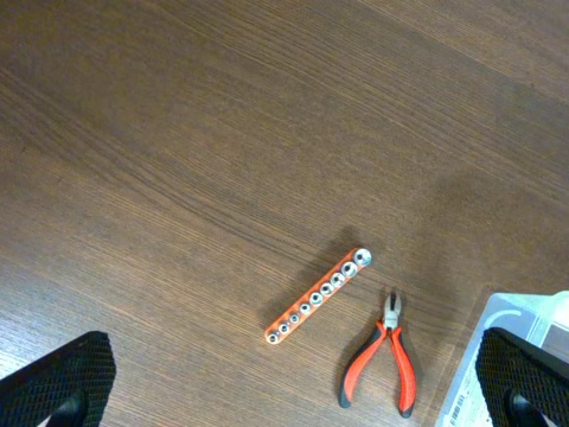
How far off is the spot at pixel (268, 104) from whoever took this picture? The photo places the spot at pixel (268, 104) at a depth of 37.8 cm.
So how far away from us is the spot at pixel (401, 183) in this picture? The spot at pixel (401, 183) has a depth from the camera of 37.5 cm.
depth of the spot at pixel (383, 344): The spot at pixel (383, 344) sits 35.9 cm from the camera.
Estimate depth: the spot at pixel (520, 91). The estimated depth of the spot at pixel (520, 91) from the camera is 39.1 cm.
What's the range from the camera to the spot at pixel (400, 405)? Seen from the camera, the spot at pixel (400, 405) lies at a depth of 34.8 cm.
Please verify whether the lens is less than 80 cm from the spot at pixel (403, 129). yes
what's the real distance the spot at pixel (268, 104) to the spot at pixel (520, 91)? Straight-line distance, the spot at pixel (268, 104) to the spot at pixel (520, 91): 26.4 cm.
